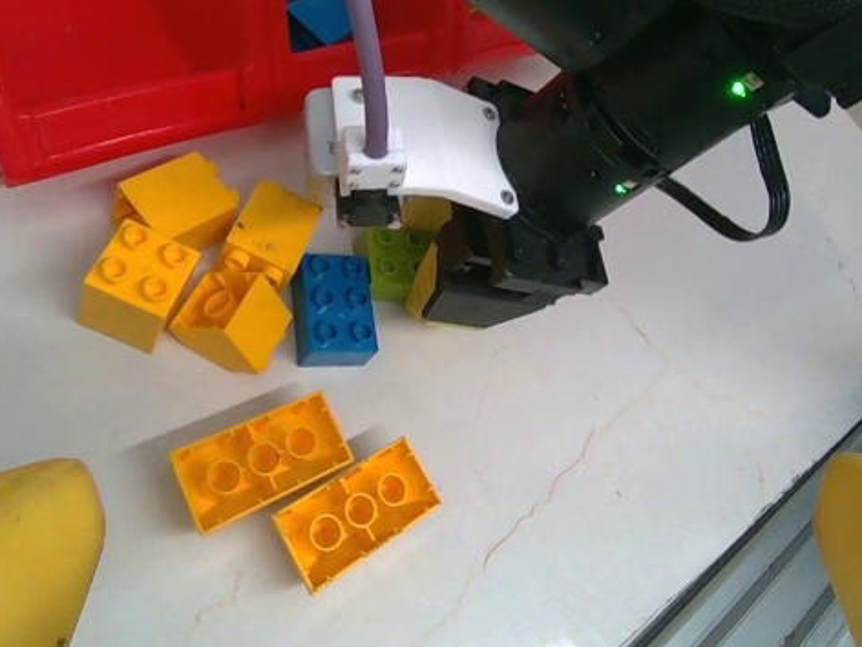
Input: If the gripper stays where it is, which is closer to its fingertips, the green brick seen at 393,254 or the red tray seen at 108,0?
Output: The green brick.
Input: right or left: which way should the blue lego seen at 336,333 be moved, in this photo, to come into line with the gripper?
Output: Right.
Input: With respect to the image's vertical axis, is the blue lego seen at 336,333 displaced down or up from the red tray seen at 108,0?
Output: Down.
